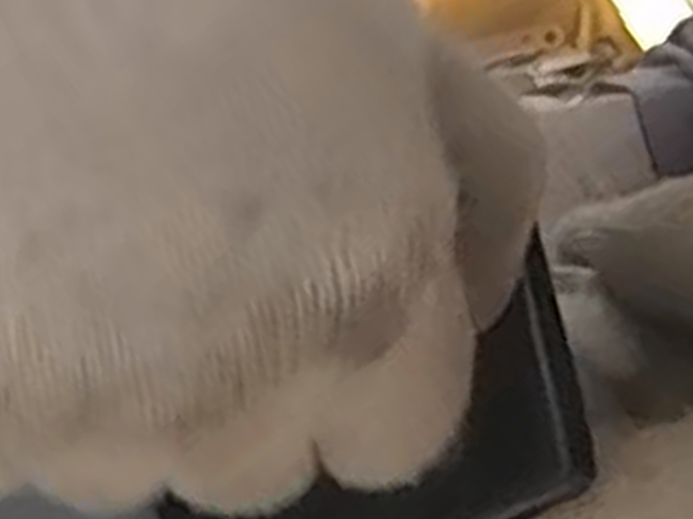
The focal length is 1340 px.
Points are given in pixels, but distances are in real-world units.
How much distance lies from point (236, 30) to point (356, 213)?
28 millimetres

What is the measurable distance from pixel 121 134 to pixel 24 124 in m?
0.012

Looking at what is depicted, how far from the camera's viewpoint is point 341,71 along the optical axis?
0.568 feet

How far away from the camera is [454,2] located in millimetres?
939

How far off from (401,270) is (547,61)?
78.1 centimetres

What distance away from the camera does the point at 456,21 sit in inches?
37.10

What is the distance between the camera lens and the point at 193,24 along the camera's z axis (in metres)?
0.166

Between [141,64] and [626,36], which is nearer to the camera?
[141,64]

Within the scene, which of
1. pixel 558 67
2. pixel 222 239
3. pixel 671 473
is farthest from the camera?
pixel 558 67

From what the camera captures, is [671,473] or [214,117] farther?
[671,473]

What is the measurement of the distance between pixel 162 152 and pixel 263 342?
27 mm

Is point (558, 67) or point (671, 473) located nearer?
point (671, 473)

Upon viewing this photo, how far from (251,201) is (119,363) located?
0.083ft

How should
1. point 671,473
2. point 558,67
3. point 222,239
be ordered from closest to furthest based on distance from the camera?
point 222,239, point 671,473, point 558,67

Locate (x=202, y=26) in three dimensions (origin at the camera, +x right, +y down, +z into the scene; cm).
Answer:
(-1.8, -2.9, 16.7)

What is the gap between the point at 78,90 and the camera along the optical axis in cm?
16.4

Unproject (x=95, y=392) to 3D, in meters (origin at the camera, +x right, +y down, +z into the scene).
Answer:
(-0.031, 0.016, 0.164)

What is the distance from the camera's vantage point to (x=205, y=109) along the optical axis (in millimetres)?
164

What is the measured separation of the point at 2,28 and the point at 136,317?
0.040 metres

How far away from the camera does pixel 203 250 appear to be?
162mm

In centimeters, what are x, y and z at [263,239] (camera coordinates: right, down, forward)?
(-1.0, -0.2, 16.2)

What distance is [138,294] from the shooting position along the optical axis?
161 mm

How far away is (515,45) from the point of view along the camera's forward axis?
942mm
